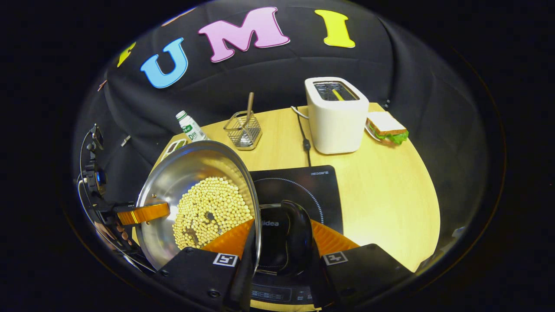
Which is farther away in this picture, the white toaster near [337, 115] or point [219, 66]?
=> Point [219, 66].
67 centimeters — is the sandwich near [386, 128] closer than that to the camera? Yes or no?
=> Yes.
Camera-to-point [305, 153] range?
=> 38.2 centimeters.
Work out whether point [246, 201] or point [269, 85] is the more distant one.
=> Point [269, 85].
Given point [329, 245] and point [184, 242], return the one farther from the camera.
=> Point [184, 242].
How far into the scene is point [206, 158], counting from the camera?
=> 21.3 centimeters.
